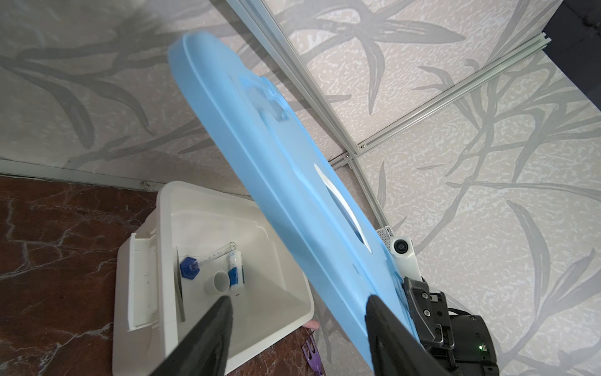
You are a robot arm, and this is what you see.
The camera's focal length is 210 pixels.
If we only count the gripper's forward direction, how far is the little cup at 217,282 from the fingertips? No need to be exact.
~27 centimeters.
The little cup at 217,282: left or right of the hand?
Left.
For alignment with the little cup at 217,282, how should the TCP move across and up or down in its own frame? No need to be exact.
18 centimeters left / 30 centimeters down.
